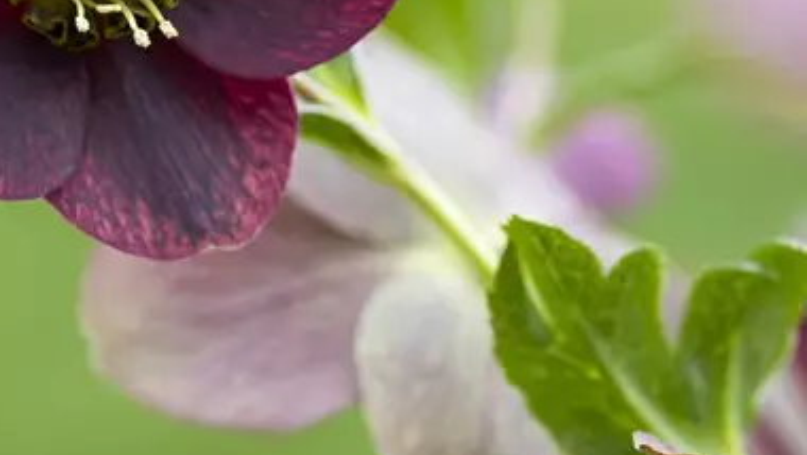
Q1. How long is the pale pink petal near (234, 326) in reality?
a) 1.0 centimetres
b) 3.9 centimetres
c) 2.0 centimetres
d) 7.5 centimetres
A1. b) 3.9 centimetres

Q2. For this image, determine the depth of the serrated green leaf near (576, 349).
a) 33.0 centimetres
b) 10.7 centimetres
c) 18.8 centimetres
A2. a) 33.0 centimetres

